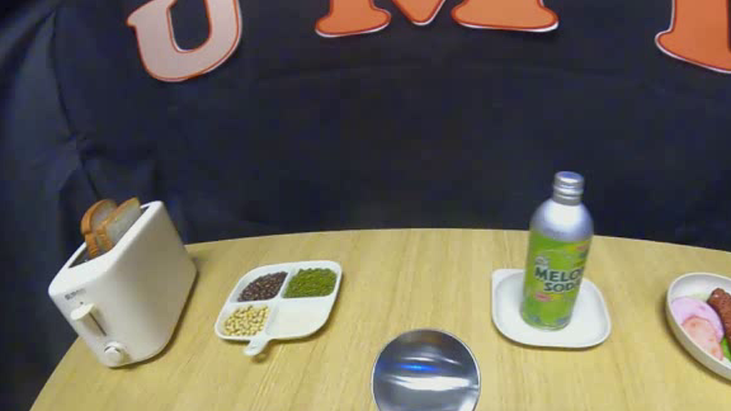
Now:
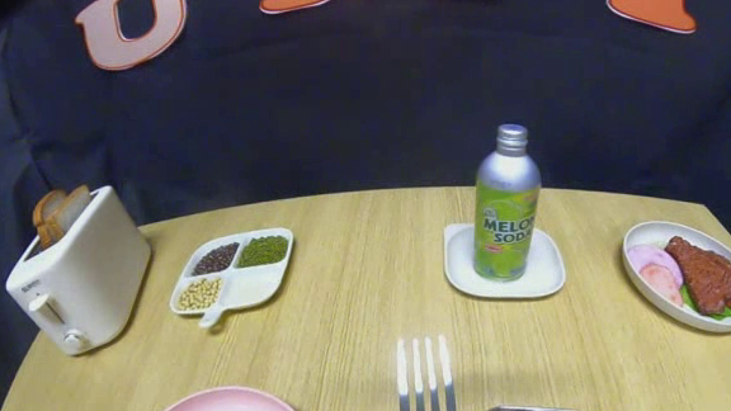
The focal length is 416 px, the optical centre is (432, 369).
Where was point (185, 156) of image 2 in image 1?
[237, 179]
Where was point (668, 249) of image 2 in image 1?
[710, 301]
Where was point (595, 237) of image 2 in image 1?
[640, 288]
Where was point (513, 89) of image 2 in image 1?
[563, 130]
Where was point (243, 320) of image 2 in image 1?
[288, 351]
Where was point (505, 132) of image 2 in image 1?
[562, 180]
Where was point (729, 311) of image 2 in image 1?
out of view
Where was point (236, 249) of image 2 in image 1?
[284, 278]
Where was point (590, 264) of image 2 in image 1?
[635, 315]
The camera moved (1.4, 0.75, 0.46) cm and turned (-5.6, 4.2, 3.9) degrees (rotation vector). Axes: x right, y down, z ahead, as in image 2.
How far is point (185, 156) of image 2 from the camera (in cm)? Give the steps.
Same point in image 1: (237, 179)
Lens distortion: too large to triangulate
Estimated depth ≈ 58.3 cm
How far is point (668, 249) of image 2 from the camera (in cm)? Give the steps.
Same point in image 1: (710, 301)
Lens distortion: too large to triangulate
Estimated depth ≈ 42.5 cm
